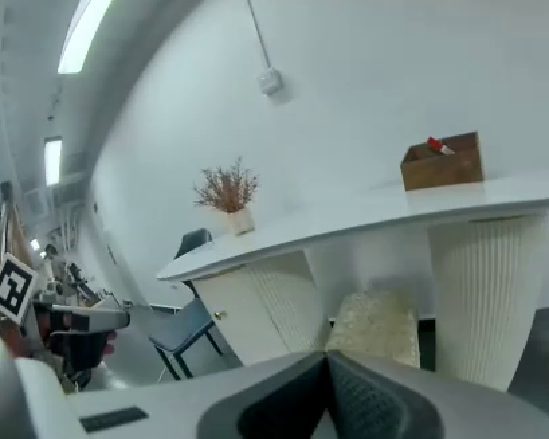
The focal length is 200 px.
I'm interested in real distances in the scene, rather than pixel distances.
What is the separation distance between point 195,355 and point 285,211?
1236 mm

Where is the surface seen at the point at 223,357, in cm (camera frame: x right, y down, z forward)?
(-37.6, 88.2, 116.7)

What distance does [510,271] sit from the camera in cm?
20.6

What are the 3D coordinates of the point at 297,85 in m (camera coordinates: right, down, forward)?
(0.078, -0.618, 0.869)

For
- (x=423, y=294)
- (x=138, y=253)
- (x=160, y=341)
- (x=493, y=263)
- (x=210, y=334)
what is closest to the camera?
(x=493, y=263)

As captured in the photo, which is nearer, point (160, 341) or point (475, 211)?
point (475, 211)

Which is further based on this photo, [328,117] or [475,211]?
[328,117]

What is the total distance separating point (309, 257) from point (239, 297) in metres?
0.521

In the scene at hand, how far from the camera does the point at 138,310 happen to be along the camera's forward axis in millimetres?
2936

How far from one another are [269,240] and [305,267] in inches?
10.18

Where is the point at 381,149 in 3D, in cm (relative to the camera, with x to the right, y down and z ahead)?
(42.4, -30.2, 74.8)

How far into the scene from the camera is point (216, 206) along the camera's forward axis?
0.794 metres

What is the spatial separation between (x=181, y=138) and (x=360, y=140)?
3.796 ft

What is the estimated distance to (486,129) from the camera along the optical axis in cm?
49.1

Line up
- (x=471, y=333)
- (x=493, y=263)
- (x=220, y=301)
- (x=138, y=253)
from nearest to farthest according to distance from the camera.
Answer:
(x=493, y=263), (x=471, y=333), (x=220, y=301), (x=138, y=253)

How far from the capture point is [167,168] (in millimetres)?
1542

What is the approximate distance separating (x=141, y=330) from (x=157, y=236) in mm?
1313

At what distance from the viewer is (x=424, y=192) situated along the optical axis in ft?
1.283

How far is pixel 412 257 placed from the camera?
0.709 meters

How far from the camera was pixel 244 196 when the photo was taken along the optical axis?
0.793 meters

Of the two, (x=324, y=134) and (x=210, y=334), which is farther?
(x=210, y=334)

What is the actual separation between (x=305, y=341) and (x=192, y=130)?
1.350 metres

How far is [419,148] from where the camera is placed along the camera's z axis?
0.523m
